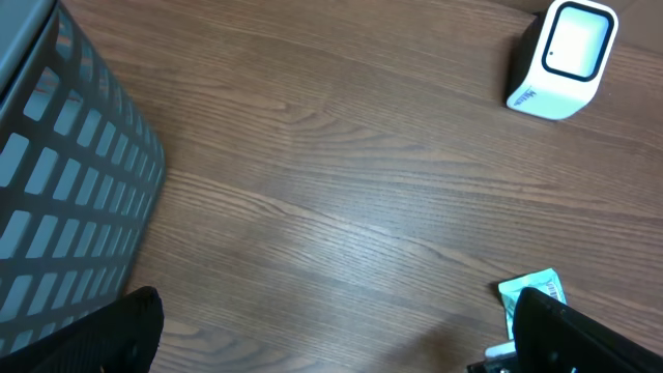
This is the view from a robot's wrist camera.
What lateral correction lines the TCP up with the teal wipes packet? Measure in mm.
Should be 255mm right.
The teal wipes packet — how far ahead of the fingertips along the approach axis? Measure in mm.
245mm forward.
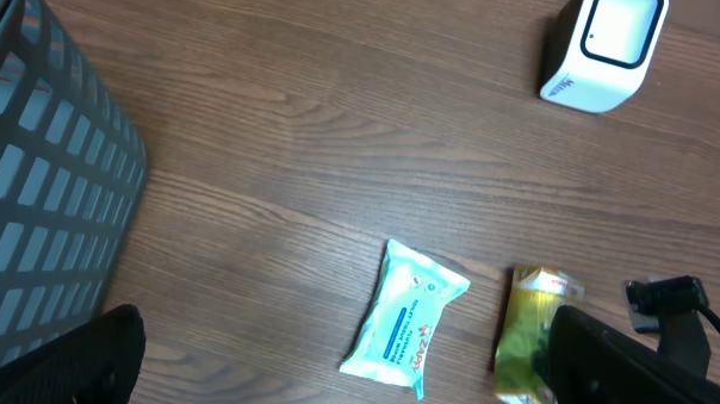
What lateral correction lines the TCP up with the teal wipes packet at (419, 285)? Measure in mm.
Should be 75mm right.
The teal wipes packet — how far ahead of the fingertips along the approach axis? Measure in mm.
224mm forward.
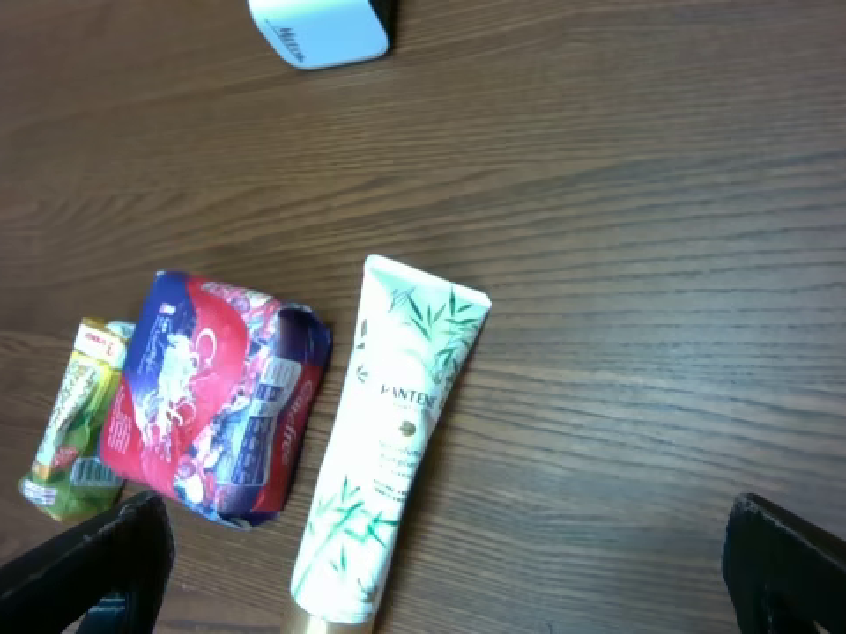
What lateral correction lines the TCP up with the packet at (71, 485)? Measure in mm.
Should be 250mm left.
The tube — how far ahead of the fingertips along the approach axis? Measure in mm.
203mm forward.
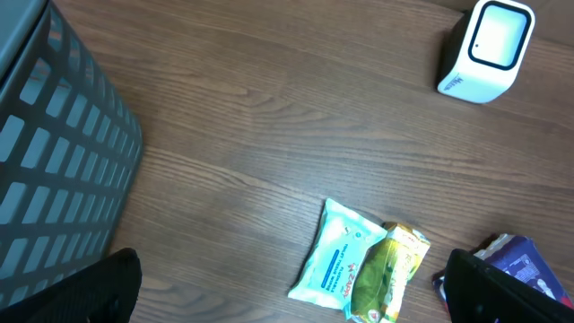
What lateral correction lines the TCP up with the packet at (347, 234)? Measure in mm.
Should be 75mm right.
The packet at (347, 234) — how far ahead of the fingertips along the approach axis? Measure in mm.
224mm forward.
